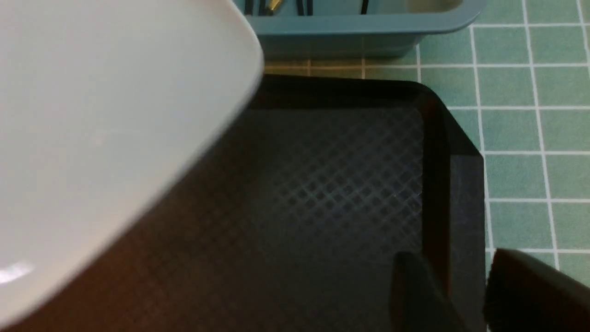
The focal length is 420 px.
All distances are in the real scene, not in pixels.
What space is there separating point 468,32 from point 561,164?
0.453ft

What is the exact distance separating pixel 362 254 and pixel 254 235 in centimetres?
8.6

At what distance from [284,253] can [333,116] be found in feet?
0.404

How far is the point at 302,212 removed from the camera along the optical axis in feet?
1.109

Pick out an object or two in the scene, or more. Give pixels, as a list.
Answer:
- plate (92, 115)

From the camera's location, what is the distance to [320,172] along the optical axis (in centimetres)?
34.6

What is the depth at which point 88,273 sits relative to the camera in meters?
0.334

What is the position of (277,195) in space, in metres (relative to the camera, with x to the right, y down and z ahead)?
(-0.022, 0.018, 0.343)

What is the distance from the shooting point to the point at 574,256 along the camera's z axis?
1.054 ft

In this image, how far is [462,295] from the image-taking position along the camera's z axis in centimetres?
29.4

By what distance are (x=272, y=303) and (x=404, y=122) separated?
183mm

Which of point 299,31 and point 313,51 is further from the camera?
point 313,51

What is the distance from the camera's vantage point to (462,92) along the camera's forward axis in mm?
362

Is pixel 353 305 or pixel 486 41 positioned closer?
pixel 353 305

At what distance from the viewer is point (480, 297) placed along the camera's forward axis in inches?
11.54

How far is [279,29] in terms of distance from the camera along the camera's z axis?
283mm

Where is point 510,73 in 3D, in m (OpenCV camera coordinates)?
(0.179, -0.087, 0.364)
